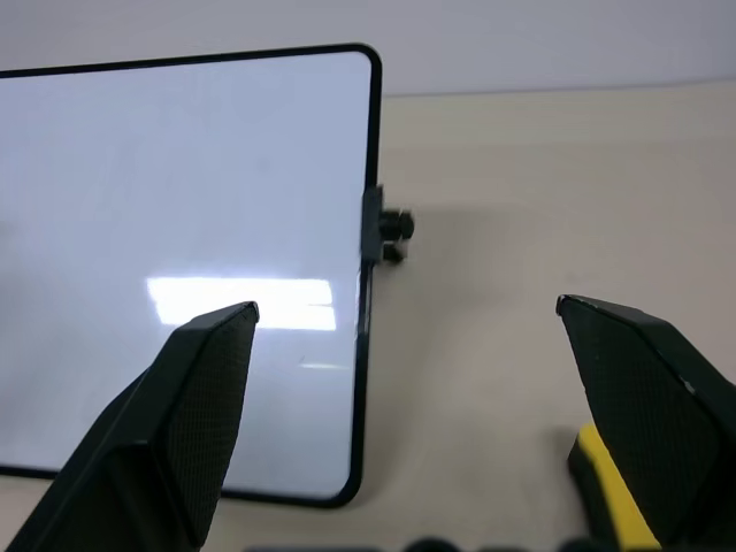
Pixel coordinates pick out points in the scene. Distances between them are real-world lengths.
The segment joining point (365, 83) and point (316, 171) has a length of five centimetres.
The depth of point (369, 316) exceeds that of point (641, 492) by eleven centimetres.
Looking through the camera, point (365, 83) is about twenty-one centimetres away.
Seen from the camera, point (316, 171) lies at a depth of twenty-one centimetres.
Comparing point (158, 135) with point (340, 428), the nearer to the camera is point (340, 428).
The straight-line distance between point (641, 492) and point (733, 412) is two centimetres.
